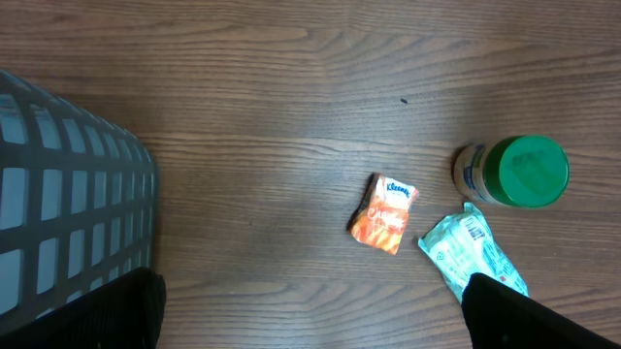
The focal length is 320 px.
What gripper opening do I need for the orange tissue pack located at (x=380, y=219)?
About 5.1 centimeters
